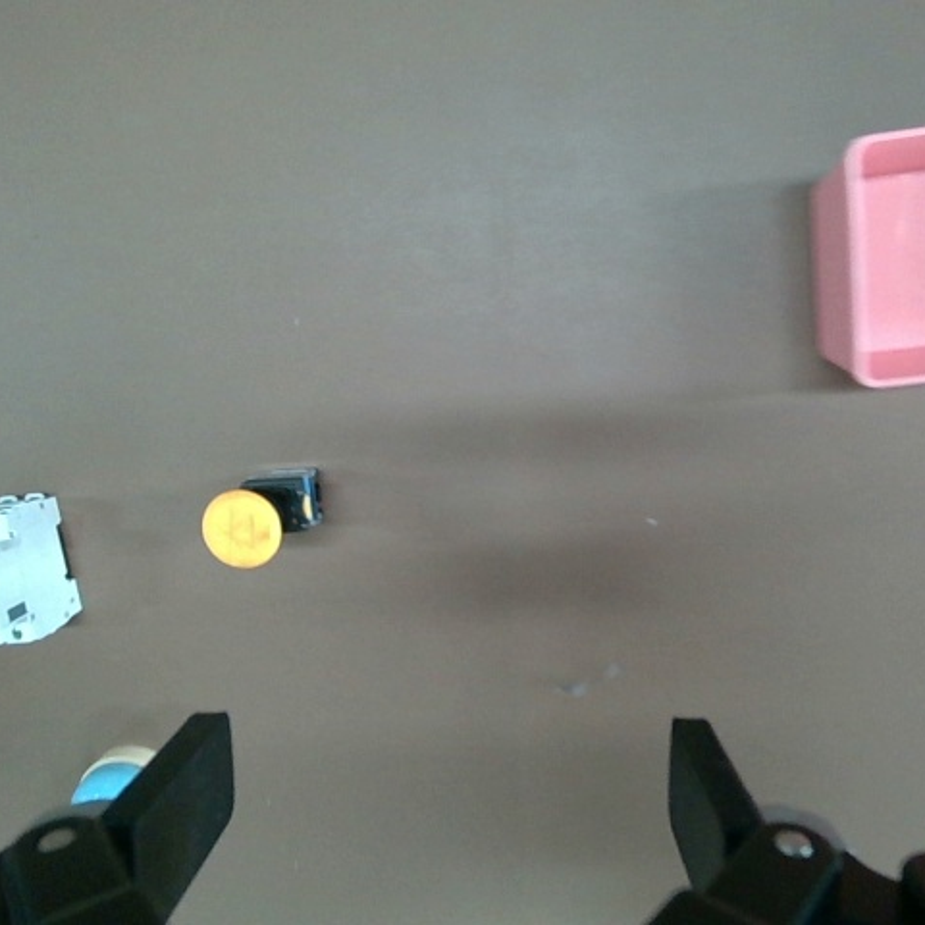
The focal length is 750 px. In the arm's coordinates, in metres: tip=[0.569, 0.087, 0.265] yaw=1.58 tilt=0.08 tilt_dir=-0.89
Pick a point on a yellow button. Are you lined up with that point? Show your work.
Yellow button: pixel (239, 519)
Going straight down, the gripper lands at: (515, 490)
Gap right in the picture ≈ -0.130 m
Gap up in the picture ≈ 0.001 m
Picture right, in the arm's axes = (cos(yaw), sin(yaw)) = (cos(1.58), sin(1.58)) = (-0.009, 1.000)
Picture up, in the arm's axes = (-sin(yaw), cos(yaw)) = (-1.000, -0.009)
Move = gap right · picture right + gap up · picture up = -0.130 · (-0.009, 1.000) + 0.001 · (-1.000, -0.009) = (0.000, -0.130) m
New position = tip + move = (0.569, 0.087) + (0.000, -0.130) = (0.569, -0.043) m
Distance to move = √(0.000² + (-0.130)²) = 0.130 m
Lined up (within 0.02 m)? 0.130 ≥ 0.02, so no
